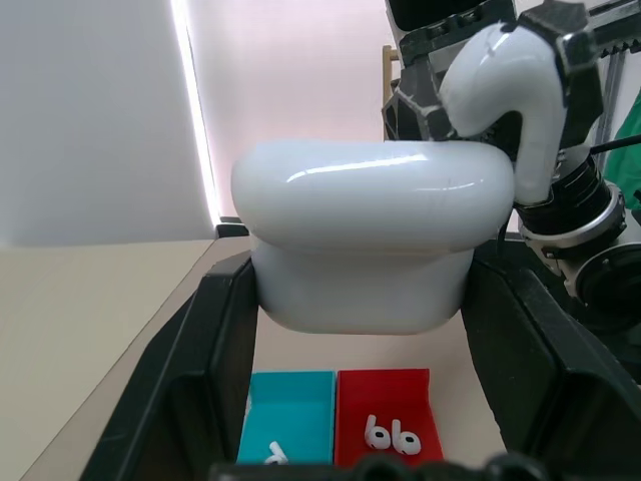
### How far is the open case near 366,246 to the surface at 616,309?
My estimate is 28.6 cm.

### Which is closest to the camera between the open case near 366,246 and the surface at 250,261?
It looks like the open case near 366,246 is nearer.

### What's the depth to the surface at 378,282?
Roughly 8.4 cm.

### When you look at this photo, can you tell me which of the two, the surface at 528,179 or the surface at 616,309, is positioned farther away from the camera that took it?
The surface at 616,309 lies farther out.

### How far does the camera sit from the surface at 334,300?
About 8.7 cm.

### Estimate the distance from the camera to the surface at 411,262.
8.1 cm.

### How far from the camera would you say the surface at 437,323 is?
The camera is 9.1 cm from the surface at 437,323.

